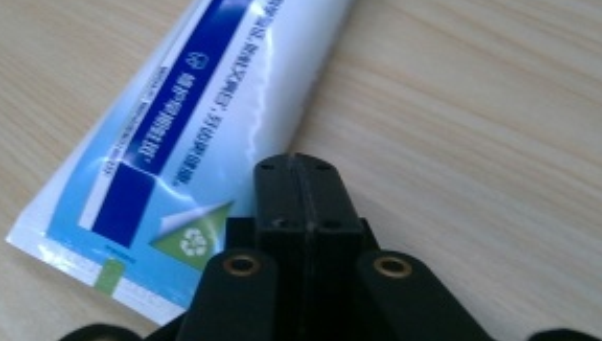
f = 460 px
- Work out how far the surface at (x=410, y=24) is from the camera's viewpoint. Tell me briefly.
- Depth: 151 mm.
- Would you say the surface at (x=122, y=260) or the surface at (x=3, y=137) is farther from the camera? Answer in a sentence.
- That's the surface at (x=3, y=137).
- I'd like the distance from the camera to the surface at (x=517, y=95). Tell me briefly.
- Around 138 mm.
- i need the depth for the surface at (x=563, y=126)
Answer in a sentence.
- It's roughly 133 mm from the lens.
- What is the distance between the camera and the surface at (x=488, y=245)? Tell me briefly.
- Around 116 mm.
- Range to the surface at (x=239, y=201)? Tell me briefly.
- Roughly 104 mm from the viewpoint.
